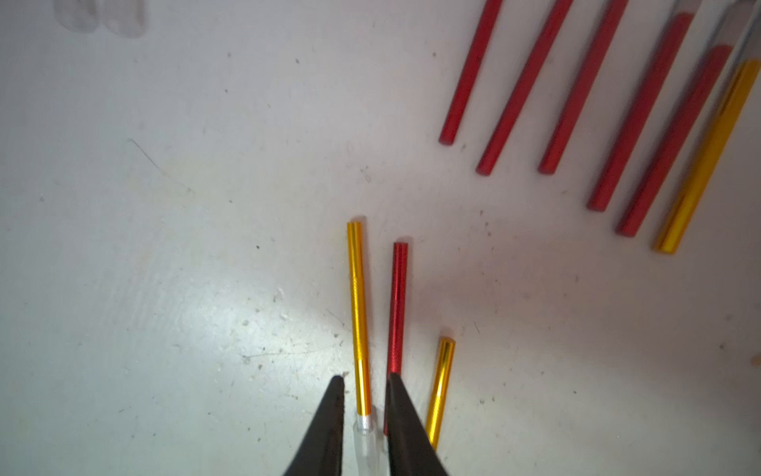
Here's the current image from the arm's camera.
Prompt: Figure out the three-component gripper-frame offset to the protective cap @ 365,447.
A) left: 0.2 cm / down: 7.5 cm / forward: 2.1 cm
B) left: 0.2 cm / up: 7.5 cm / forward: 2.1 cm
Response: A) left: 0.2 cm / down: 7.5 cm / forward: 2.1 cm

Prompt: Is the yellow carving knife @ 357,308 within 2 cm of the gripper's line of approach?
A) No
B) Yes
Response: B) Yes

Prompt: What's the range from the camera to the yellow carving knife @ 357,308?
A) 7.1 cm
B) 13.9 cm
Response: B) 13.9 cm

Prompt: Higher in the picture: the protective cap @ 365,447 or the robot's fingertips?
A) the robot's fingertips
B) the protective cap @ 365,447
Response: A) the robot's fingertips

